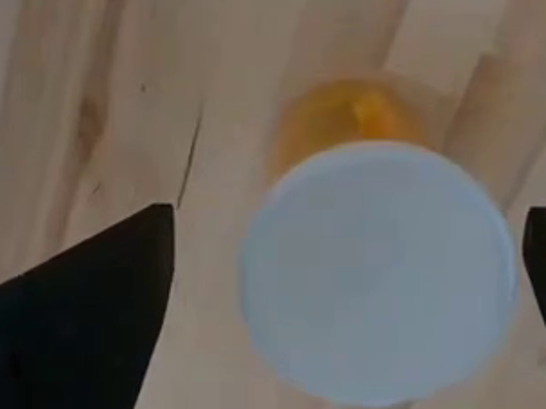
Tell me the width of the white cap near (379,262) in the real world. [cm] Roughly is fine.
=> 4 centimetres
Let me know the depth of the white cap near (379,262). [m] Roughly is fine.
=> 0.09 metres
